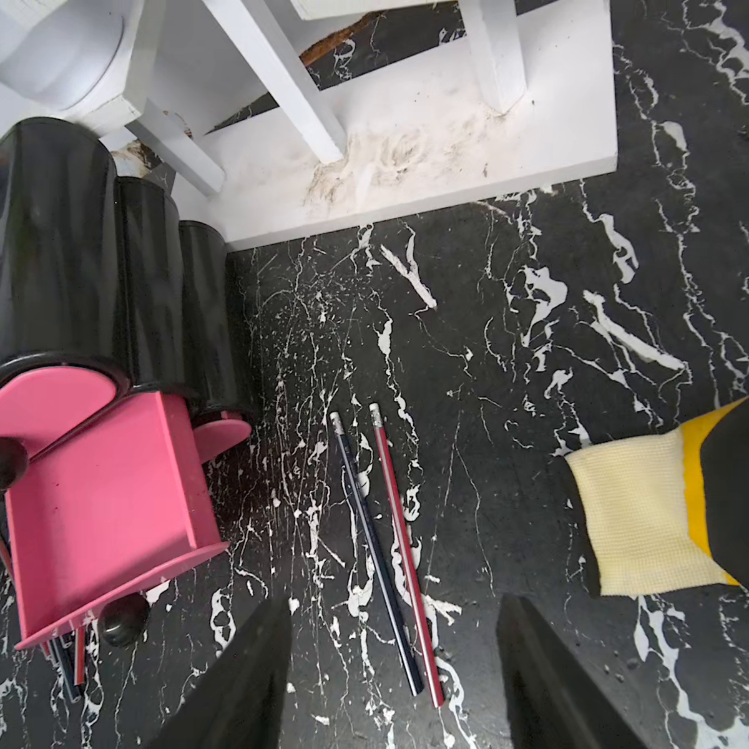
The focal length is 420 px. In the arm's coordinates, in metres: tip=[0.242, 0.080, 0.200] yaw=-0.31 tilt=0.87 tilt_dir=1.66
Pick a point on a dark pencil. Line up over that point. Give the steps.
Dark pencil: at (357, 497)
Spot straight below the gripper: (528, 562)
Error right in the image ≈ -0.119 m
Error up in the image ≈ 0.038 m
Image right, in the arm's axes = (cos(yaw), sin(yaw)) = (cos(-0.31), sin(-0.31)) = (0.952, -0.305)
Image up, in the arm's axes = (-sin(yaw), cos(yaw)) = (0.305, 0.952)
Move = error right * image right + error up * image up = -0.119 * (0.952, -0.305) + 0.038 * (0.305, 0.952) = (-0.102, 0.072) m
New position = tip + move = (0.242, 0.080) + (-0.102, 0.072) = (0.140, 0.152) m
Length of the move = sqrt((-0.102)^2 + 0.072^2) = 0.125 m
Lined up already (within 0.02 m)? 0.125 >= 0.02, so no
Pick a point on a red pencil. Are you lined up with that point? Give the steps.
Red pencil: at (377, 419)
Spot straight below the gripper: (528, 562)
Error right in the image ≈ -0.103 m
Error up in the image ≈ 0.092 m
Image right, in the arm's axes = (cos(yaw), sin(yaw)) = (cos(-0.31), sin(-0.31)) = (0.952, -0.305)
Image up, in the arm's axes = (-sin(yaw), cos(yaw)) = (0.305, 0.952)
Move = error right * image right + error up * image up = -0.103 * (0.952, -0.305) + 0.092 * (0.305, 0.952) = (-0.070, 0.119) m
New position = tip + move = (0.242, 0.080) + (-0.070, 0.119) = (0.172, 0.199) m
Length of the move = sqrt((-0.070)^2 + 0.119^2) = 0.138 m
Lined up (within 0.02 m)? 0.138 >= 0.02, so no
